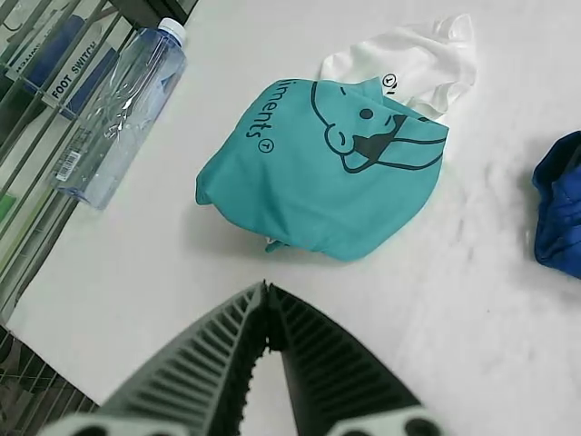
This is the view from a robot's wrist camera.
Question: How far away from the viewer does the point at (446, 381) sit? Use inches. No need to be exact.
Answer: The depth is 10 in.

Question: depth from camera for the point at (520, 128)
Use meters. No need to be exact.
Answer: Looks like 0.31 m.

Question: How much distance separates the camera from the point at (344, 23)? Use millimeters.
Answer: The point at (344, 23) sits about 425 mm away.

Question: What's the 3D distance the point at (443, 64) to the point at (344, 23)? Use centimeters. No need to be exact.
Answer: Roughly 13 cm in a straight line.

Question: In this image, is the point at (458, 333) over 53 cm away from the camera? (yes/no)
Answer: No.

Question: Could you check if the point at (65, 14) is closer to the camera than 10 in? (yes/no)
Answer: No.

